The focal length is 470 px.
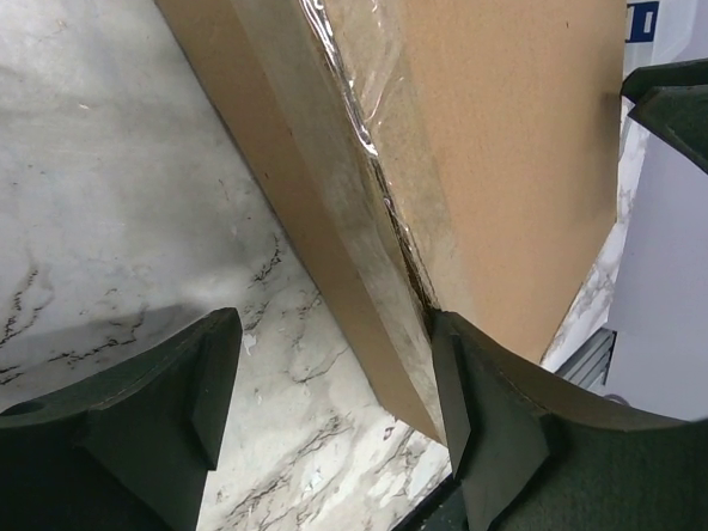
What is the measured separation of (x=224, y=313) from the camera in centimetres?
13.7

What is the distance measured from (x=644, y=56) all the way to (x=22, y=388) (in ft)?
1.371

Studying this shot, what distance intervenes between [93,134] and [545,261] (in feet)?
0.604

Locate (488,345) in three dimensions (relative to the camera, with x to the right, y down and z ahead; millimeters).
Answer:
(32, 19, 110)

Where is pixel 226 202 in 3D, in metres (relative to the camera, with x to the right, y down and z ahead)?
(-0.042, -0.021, 0.154)

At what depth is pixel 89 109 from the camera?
11.7 cm

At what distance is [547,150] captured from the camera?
0.183 m

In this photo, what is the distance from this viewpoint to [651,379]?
2.258ft

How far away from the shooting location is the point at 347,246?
14.6 cm

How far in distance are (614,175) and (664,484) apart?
263mm

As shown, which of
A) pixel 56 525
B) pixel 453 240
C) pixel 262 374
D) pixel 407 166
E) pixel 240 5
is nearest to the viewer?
pixel 56 525

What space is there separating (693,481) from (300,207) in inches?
4.93

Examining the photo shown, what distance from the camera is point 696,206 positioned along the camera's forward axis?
0.599m

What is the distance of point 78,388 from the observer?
84 millimetres

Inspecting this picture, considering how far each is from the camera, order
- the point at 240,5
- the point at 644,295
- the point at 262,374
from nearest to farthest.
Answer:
1. the point at 240,5
2. the point at 262,374
3. the point at 644,295

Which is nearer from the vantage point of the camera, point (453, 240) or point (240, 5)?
point (240, 5)

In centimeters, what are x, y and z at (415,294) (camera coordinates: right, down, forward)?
(1.8, 0.9, 14.0)

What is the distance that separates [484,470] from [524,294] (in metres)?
0.125

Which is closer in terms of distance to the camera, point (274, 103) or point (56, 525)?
point (56, 525)

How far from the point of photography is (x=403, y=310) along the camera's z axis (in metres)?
0.150

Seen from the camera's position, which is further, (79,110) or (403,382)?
(403,382)

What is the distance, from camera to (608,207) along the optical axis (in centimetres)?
27.6

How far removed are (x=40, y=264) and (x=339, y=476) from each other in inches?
7.27
